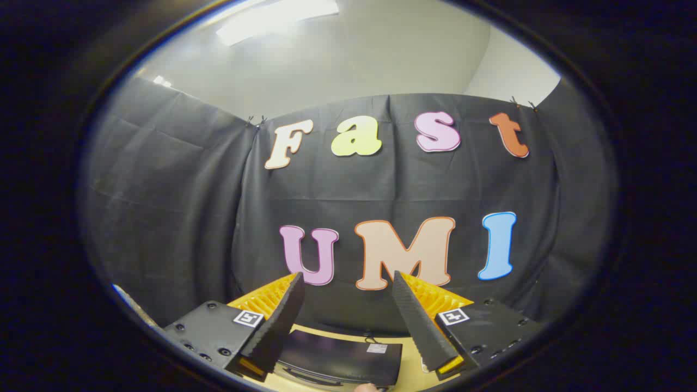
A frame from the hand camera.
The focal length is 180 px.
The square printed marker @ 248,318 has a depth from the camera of 5.8 centimeters.
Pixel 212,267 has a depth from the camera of 66.5 centimeters.
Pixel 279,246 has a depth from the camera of 77.5 centimeters.
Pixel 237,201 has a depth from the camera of 89.5 centimeters.
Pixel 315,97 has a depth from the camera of 98.0 centimeters.
